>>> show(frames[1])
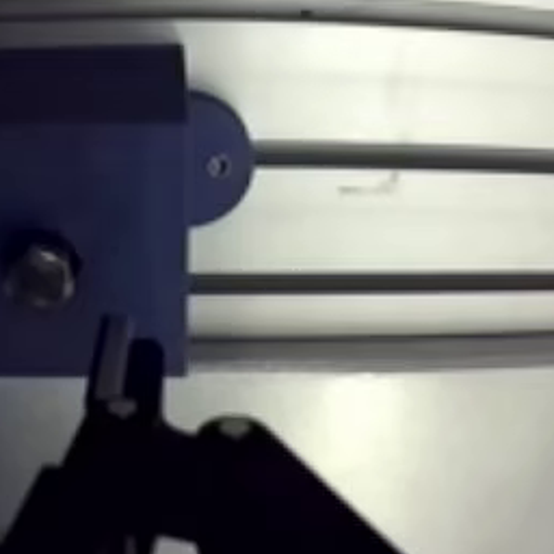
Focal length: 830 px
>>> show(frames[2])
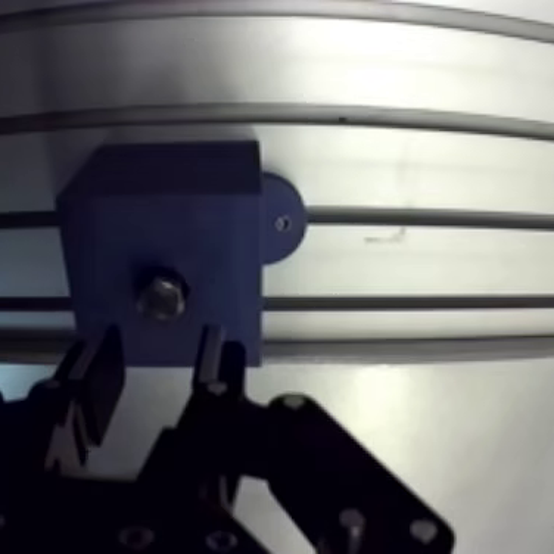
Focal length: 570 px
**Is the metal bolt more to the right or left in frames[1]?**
left

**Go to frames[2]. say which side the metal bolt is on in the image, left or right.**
left

